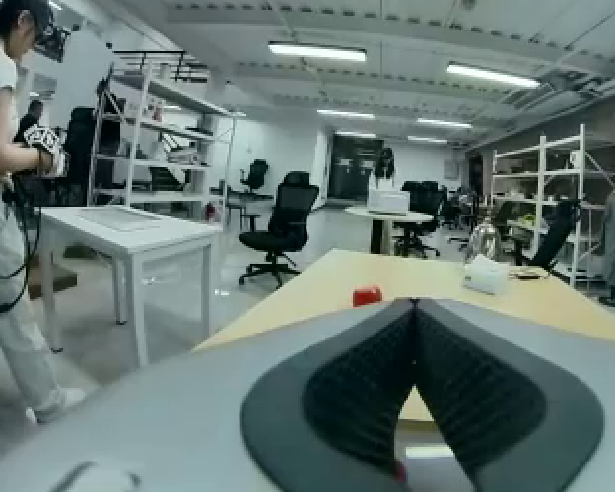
How far is the surface at (558, 158) located from the surface at (418, 91)?
(A) 0.86 m (B) 1.48 m (C) 2.53 m (D) 0.50 m
Answer:
(C) 2.53 m
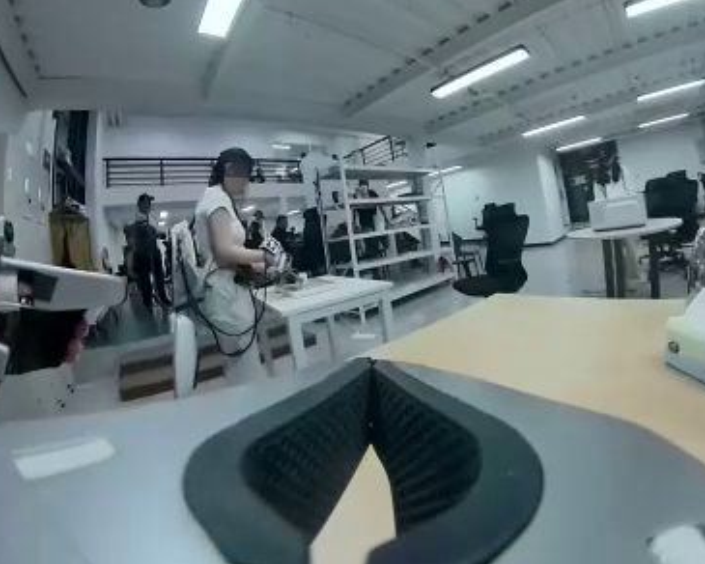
How far is the surface at (495, 145) located from the surface at (182, 267)?
(A) 8.98 m (B) 5.28 m
Answer:
(B) 5.28 m
